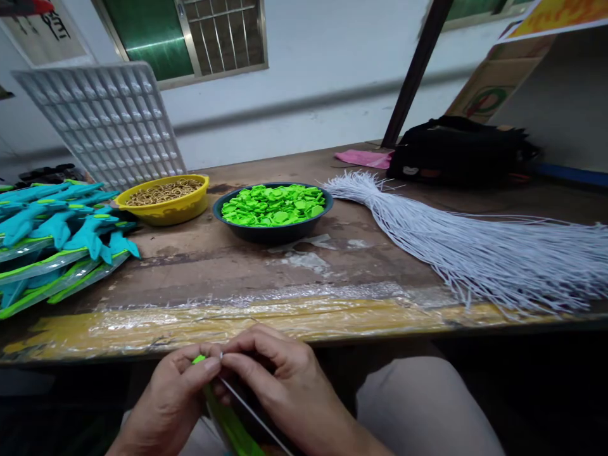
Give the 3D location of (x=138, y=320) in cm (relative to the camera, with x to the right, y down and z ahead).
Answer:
(-27.9, 22.0, 27.1)

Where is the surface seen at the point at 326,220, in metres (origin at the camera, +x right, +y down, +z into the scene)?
(0.053, -0.026, 0.580)

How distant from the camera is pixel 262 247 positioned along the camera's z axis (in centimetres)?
46.6

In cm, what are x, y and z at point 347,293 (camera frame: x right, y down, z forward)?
(6.5, 14.6, 37.9)

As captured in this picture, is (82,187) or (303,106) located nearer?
(82,187)

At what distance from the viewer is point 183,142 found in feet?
5.492

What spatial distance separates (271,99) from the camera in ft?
5.950

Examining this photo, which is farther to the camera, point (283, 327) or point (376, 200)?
point (376, 200)

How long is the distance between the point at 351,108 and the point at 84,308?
9.168 feet

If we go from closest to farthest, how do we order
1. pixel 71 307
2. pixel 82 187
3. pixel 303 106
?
pixel 71 307
pixel 82 187
pixel 303 106

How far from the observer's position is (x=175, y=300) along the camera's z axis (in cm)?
31.6

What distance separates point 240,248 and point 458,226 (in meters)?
0.444

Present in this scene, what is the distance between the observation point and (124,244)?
1.310ft

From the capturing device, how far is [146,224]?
20.75 inches

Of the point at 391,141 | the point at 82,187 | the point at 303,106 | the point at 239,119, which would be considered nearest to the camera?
the point at 82,187

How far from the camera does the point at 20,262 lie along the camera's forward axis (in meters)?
0.262

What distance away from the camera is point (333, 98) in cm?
209.4

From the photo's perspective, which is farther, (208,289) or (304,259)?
(304,259)

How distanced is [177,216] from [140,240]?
151 millimetres

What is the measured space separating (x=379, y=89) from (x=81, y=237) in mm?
2920

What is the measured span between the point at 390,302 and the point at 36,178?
110.97 inches

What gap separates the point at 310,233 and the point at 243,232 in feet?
0.554

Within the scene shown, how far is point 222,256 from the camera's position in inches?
16.89
